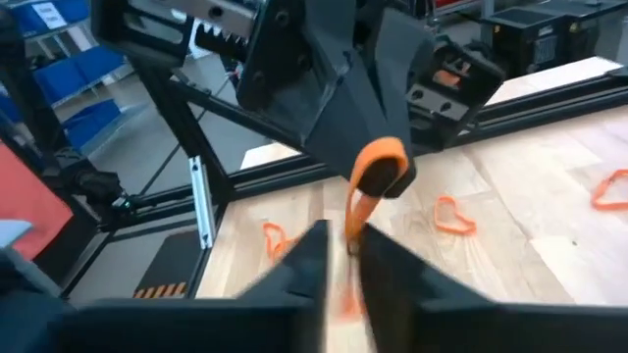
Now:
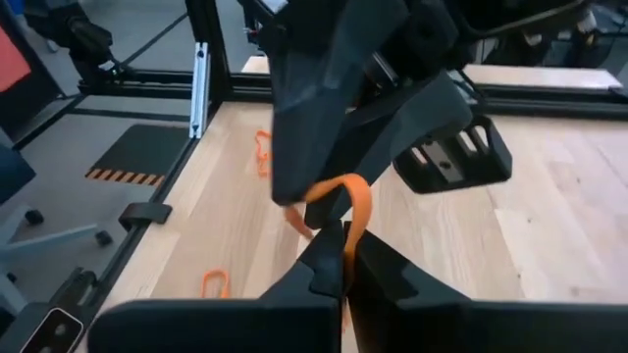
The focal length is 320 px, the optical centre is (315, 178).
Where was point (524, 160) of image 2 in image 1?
[544, 175]
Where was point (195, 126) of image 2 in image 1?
[205, 237]
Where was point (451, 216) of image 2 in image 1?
[484, 261]
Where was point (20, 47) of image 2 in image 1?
[62, 197]
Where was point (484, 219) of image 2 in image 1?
[521, 255]
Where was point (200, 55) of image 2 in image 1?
[195, 168]
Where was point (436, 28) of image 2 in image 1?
moved
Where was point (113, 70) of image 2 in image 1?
[125, 203]
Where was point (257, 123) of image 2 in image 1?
[263, 215]
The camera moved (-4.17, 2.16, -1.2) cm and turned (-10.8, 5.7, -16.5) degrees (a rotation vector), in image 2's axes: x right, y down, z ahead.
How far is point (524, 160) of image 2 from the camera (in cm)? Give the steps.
Match in image 1: (544, 175)
Lens distortion: small
Corrected for the turn = (544, 175) rotated by (10.8, -5.7, 16.5) degrees = (500, 174)
Parallax in x = 500 − 524 = -24 px
Pixels from centre = 500 − 315 = 185 px
Depth = (focal length × move right − pixels from centre × move ahead) / parallax = (320 × (-4.17) − 185 × (-1.2)) / (-24) = (-1334.4 − (-222)) / (-24) = -1112.4 / (-24) = 46.4 cm
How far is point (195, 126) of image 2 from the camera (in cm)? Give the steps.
Match in image 1: (205, 237)
Lens distortion: small
Corrected for the turn = (205, 237) rotated by (10.8, -5.7, 16.5) degrees = (165, 139)
Parallax in x = 165 − 195 = -30 px
Pixels from centre = 165 − 315 = -150 px
Depth = (focal length × move right − pixels from centre × move ahead) / parallax = (320 × (-4.17) − (-150) × (-1.2)) / (-30) = (-1334.4 − 180) / (-30) = -1514.4 / (-30) = 50.5 cm
